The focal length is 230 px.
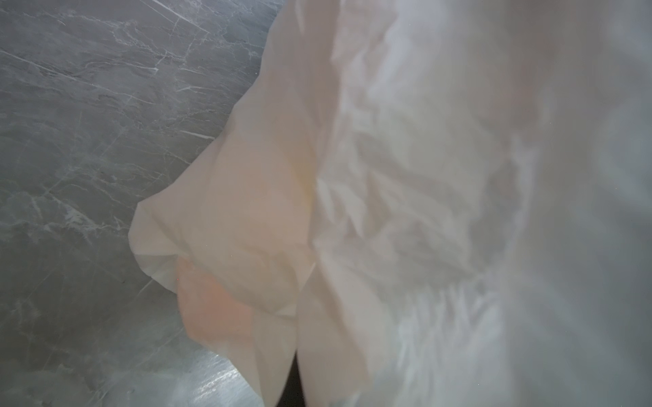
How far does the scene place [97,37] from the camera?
0.226 meters

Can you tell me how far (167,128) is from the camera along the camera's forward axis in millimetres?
230

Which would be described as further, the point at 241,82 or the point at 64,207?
the point at 241,82

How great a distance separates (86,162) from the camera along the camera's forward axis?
8.11 inches

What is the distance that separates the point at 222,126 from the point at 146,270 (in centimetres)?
14.7

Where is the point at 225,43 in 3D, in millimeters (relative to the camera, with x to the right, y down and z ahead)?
(-106, -167, 261)

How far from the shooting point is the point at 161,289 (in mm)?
206

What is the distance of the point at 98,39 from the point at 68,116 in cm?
8.1

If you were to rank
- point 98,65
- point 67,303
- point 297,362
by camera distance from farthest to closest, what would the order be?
1. point 98,65
2. point 67,303
3. point 297,362

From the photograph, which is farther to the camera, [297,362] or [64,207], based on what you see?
[64,207]

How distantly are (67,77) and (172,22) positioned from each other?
112 millimetres

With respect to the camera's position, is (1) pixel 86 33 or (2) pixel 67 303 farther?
(1) pixel 86 33

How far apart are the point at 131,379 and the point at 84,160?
0.183 meters

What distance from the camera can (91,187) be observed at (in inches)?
8.04

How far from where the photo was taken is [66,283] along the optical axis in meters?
0.189

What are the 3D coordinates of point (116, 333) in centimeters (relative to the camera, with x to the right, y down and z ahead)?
(-17.0, 10.6, 19.2)

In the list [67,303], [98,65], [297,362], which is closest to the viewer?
[297,362]

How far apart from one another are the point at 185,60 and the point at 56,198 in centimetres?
17.0

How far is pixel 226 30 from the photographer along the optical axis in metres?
0.264

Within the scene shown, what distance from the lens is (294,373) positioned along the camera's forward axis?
0.063 metres

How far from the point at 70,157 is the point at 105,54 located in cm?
10.2

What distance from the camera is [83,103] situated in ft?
0.699

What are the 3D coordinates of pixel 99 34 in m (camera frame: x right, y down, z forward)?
(-0.218, -0.154, 0.227)
